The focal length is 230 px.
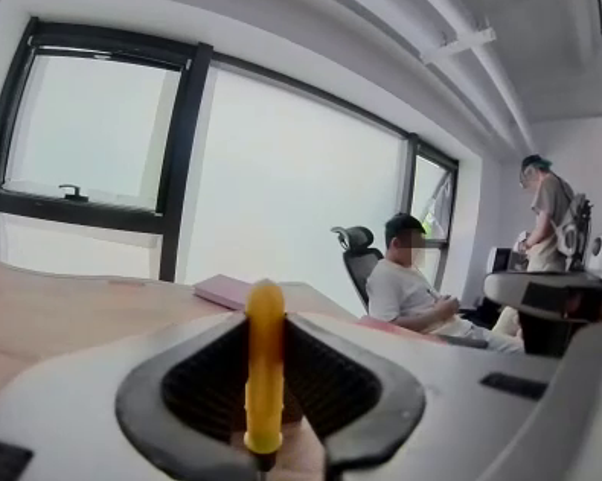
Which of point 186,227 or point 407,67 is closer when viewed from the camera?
point 186,227

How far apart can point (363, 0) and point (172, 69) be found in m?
0.954

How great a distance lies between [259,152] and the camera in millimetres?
1183

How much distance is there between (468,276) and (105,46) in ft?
10.979

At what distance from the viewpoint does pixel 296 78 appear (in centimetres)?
113.2

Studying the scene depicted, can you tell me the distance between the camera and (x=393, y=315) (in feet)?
3.363

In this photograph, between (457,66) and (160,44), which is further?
(457,66)

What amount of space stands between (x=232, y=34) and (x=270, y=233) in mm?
1061

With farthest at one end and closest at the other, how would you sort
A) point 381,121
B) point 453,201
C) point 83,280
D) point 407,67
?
point 453,201, point 381,121, point 407,67, point 83,280

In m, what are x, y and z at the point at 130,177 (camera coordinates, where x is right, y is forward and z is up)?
(-0.790, 0.859, 0.275)

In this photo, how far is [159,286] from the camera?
0.665 metres

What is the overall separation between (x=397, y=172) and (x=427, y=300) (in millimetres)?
1135

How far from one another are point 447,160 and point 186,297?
2.608m

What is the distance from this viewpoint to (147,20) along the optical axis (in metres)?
0.577

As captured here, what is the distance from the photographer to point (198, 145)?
99.1cm

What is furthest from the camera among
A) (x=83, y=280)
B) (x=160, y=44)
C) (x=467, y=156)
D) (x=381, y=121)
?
(x=467, y=156)

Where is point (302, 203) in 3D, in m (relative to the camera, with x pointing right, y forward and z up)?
(0.012, 1.397, 0.227)

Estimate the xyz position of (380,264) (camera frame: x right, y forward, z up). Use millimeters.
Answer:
(406, 1190, -126)

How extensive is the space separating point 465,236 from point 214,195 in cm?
246.4

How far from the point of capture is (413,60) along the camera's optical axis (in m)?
1.100

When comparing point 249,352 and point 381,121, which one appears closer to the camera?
point 249,352

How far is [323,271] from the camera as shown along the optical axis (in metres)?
1.608

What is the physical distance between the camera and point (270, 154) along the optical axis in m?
1.217
